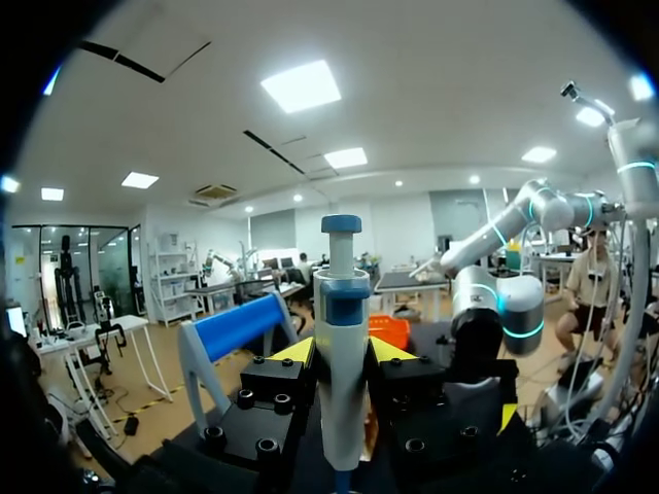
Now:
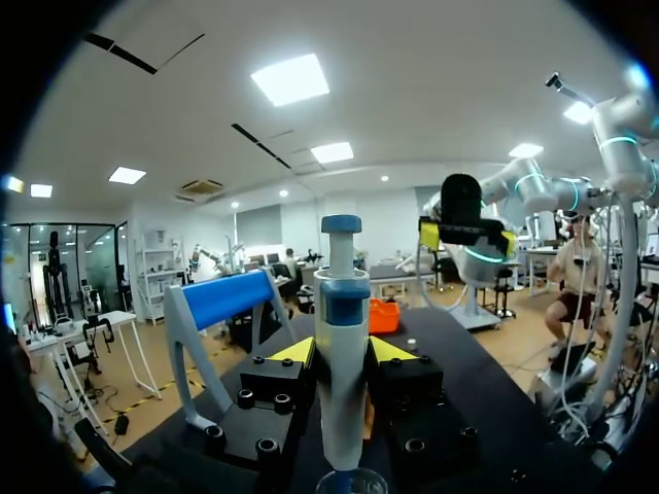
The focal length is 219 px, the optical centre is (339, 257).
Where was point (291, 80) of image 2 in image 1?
[302, 87]
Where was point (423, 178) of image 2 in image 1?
[438, 183]
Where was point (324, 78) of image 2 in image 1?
[335, 84]
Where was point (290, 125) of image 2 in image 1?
[303, 131]
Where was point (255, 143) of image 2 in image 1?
[268, 149]
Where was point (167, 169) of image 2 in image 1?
[180, 174]
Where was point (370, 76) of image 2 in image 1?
[381, 82]
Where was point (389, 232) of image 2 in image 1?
[403, 237]
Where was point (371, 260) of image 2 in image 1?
[384, 266]
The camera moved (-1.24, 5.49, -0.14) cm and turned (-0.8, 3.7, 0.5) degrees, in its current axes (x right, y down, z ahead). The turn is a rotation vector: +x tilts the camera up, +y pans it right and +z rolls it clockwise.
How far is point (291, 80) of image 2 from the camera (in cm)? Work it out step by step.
Match in image 1: (302, 87)
Lens distortion: too large to triangulate
Estimated depth ~ 143.5 cm
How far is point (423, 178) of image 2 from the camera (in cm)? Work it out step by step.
Match in image 1: (438, 183)
Lens distortion: too large to triangulate
Estimated depth ~ 466.3 cm
